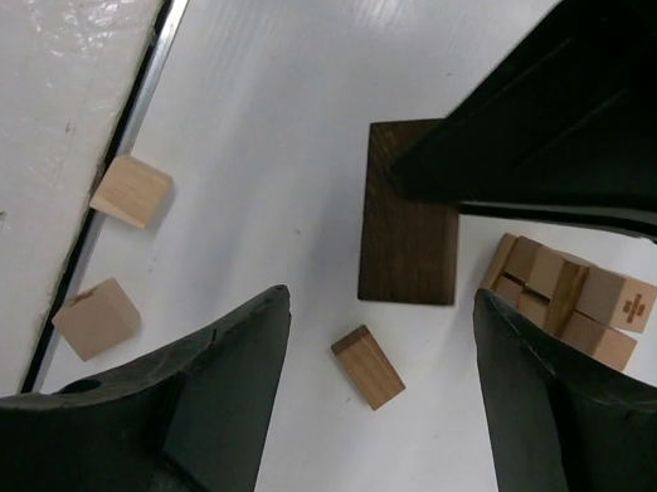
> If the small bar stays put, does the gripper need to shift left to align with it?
Yes.
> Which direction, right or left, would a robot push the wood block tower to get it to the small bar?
Left.
